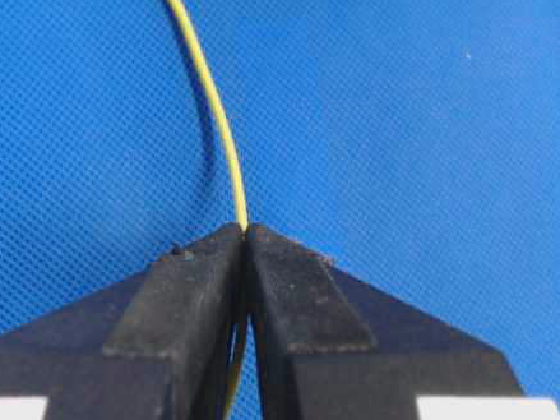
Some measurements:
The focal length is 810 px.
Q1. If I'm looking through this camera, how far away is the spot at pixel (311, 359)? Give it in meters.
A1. Around 0.08 m.

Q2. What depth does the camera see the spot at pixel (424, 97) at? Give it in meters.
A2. Roughly 0.19 m from the viewpoint.

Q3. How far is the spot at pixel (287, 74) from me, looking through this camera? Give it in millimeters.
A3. 183 mm or so.

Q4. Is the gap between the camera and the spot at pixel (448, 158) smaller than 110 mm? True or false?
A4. false

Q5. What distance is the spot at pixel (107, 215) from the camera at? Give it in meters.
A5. 0.16 m or so.

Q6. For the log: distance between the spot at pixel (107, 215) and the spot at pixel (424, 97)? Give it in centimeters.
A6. Just about 8 cm.

